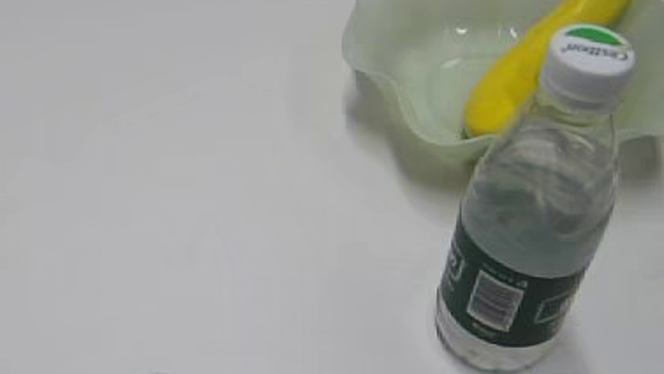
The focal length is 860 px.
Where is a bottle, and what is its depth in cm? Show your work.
Location: (536, 205)
Opposite edges: (476, 170), (604, 225)
Size in pixels = √((604 - 476)² + (225 - 170)²) = 139 px
Real size ≈ 5.4 cm
Depth = focal length × real size / size in pixels = 860 × 5.4 / 139 = 33.4 cm
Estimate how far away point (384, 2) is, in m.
0.551
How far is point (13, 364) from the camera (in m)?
0.401
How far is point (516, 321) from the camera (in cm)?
37.9
